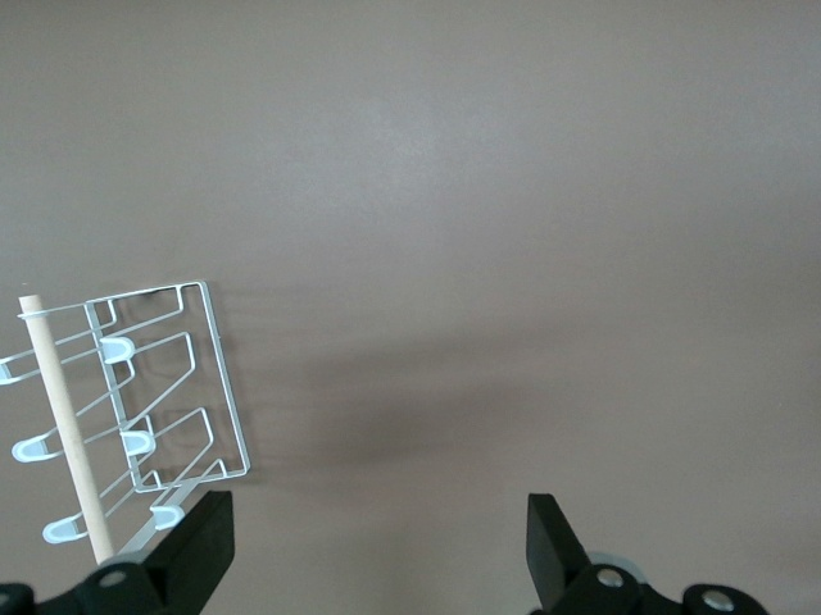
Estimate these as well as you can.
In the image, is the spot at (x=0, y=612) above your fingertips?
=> No.
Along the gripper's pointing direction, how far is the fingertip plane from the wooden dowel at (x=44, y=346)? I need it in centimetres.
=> ~20.6 centimetres.
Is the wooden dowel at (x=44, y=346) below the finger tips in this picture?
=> No.
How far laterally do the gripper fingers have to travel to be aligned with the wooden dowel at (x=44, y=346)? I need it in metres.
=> 0.267 metres to the left.
